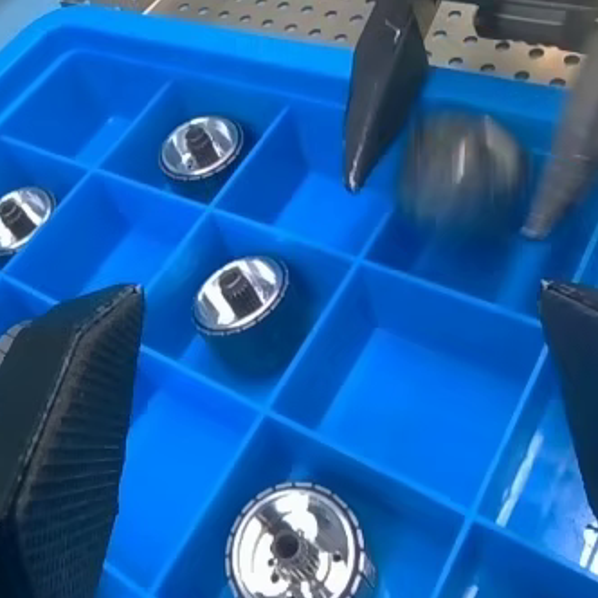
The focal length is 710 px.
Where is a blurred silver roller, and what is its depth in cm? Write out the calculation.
Pixel: (460, 164)
Endpoints: (400, 166), (525, 186)
Size in pixels = sqrt((525 - 400)^2 + (186 - 166)^2) = 127 px
Real size: about 3.6 cm
Depth = focal length * real size / size in pixels = 710 * 3.6 / 127 = 20.1 cm
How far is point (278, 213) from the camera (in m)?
0.264
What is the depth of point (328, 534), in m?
0.175
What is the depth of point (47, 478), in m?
0.065
